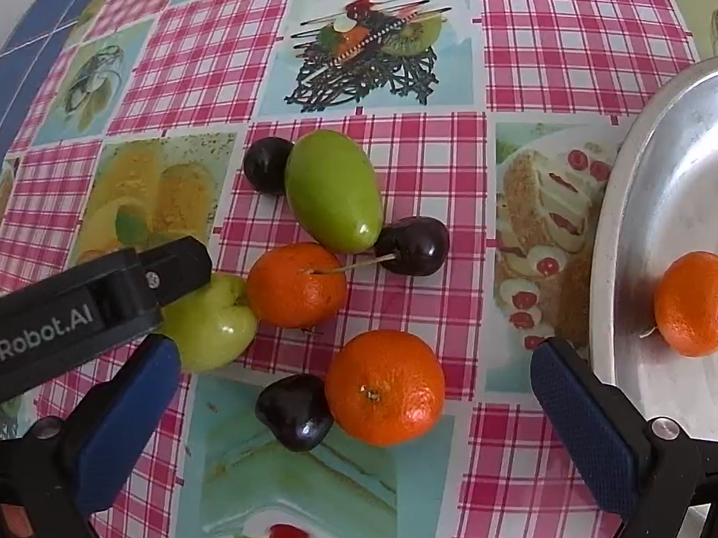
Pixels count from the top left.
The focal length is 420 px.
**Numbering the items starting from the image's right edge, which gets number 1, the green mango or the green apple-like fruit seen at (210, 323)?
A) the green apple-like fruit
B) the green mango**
B)

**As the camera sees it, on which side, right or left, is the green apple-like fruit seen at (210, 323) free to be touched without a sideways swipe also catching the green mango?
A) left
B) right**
A)

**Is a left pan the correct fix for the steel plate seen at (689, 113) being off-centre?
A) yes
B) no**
B)

